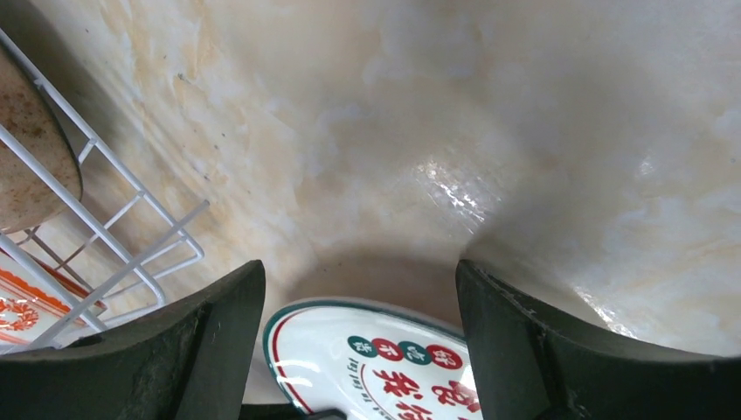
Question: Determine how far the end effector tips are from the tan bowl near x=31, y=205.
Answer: about 16.1cm

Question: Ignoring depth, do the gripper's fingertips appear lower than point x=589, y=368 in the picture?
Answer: no

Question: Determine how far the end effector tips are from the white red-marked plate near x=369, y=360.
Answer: about 8.1cm

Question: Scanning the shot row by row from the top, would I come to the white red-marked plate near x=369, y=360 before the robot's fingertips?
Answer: no

